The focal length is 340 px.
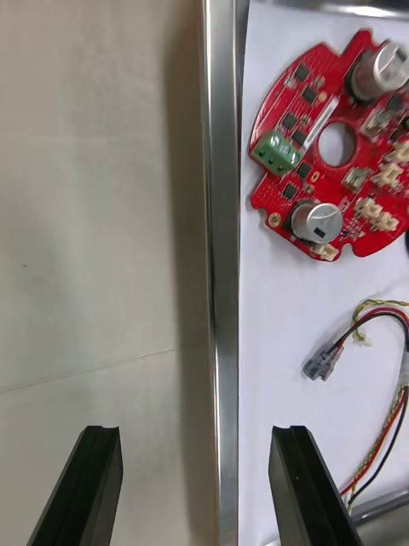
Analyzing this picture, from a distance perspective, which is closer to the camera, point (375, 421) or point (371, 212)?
point (371, 212)

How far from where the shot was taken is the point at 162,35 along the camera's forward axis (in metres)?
0.12

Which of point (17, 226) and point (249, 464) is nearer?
point (17, 226)

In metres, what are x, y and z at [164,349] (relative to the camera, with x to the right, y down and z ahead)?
(-0.015, 0.036, 0.157)

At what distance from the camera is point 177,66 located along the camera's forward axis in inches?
4.81

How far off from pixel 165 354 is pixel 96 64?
12.0 cm

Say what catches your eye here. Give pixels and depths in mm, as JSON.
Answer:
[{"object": "loaded circuit board", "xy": [329, 153], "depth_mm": 154}]

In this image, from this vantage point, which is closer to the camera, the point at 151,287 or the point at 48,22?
the point at 48,22

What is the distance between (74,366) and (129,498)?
8.9 centimetres

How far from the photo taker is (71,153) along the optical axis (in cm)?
11.9

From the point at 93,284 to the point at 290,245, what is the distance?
0.306 feet

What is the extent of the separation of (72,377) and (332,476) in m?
0.20

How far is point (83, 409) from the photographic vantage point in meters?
0.15

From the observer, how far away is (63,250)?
5.03 inches

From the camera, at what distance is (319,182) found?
153mm

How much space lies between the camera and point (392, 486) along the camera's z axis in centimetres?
26.4

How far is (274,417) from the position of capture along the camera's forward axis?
0.20 m

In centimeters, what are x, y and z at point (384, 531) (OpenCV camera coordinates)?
(14.1, 19.5, 25.1)
